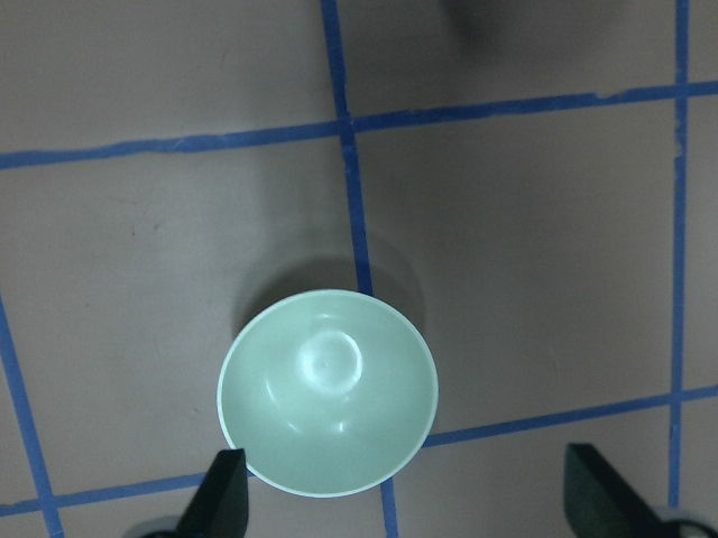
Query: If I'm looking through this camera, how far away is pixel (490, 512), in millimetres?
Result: Estimated at 420 millimetres.
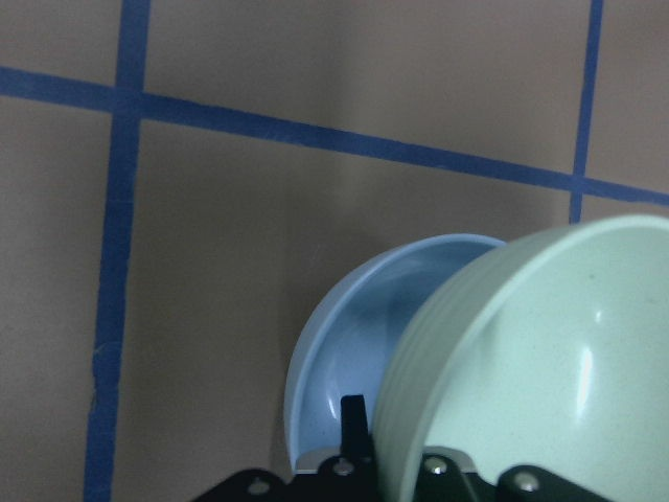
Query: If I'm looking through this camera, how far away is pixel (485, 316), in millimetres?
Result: Estimated at 98 millimetres.
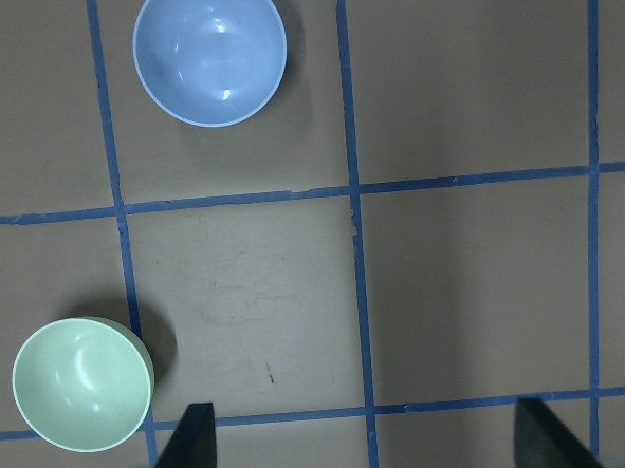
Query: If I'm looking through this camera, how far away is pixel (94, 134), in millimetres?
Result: Estimated at 500 millimetres.
